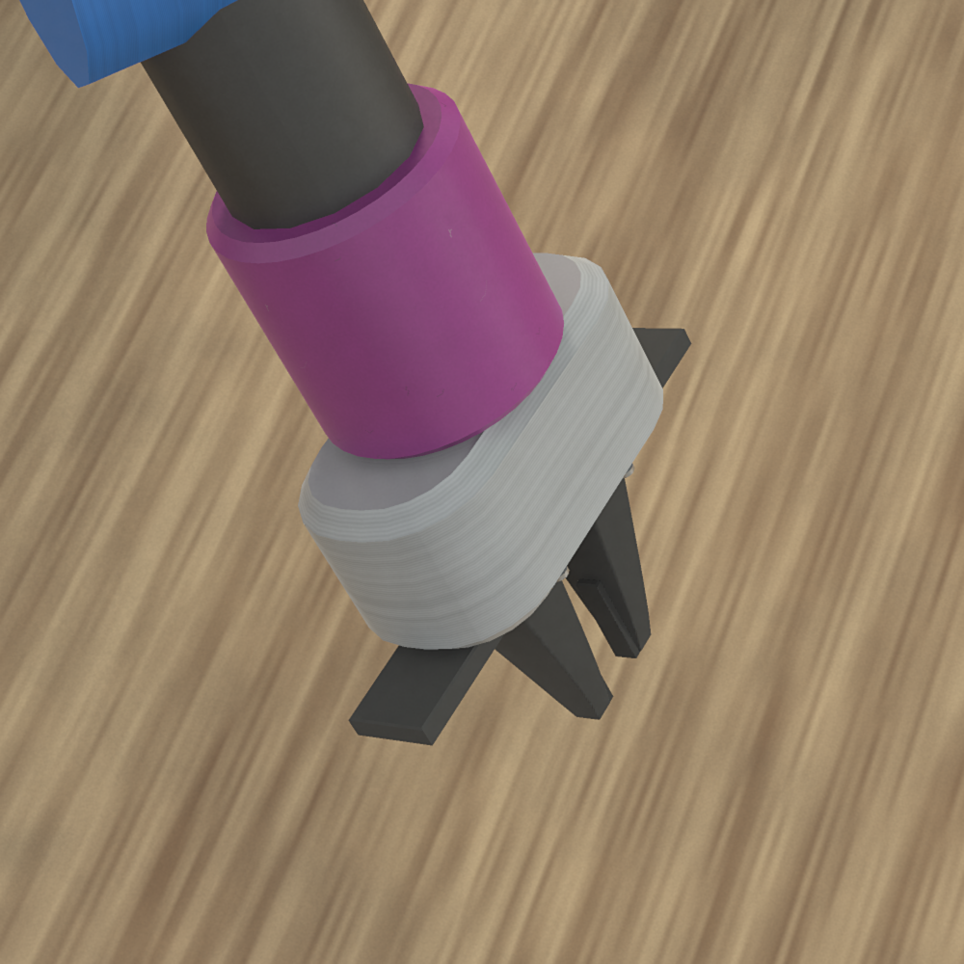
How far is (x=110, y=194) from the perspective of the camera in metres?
0.82

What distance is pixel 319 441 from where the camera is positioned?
77.8 centimetres

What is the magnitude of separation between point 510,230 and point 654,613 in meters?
0.21

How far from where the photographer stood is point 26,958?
0.70 metres

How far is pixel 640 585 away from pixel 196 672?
0.516 ft

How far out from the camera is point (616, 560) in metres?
0.63

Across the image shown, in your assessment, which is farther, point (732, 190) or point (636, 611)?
point (732, 190)

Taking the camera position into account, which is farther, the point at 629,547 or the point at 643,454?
the point at 643,454

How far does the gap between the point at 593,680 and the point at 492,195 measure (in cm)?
13.4

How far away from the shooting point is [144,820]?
720 millimetres

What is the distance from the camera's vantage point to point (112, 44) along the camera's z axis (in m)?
0.50

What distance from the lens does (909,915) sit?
27.86 inches

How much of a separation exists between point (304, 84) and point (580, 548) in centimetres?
15.7

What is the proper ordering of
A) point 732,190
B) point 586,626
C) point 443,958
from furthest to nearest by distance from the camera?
point 732,190, point 586,626, point 443,958

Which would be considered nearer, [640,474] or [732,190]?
[640,474]

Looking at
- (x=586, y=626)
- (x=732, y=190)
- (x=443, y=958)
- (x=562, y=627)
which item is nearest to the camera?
(x=562, y=627)

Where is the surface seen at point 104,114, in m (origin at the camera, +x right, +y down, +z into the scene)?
(-0.121, -0.118, 0.837)

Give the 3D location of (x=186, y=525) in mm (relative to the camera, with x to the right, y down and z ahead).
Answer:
(-87, 13, 764)

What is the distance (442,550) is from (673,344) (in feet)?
0.35

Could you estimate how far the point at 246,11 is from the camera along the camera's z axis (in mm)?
512

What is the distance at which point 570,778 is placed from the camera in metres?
0.73

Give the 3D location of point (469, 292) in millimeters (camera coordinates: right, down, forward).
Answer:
(-3, -40, 552)
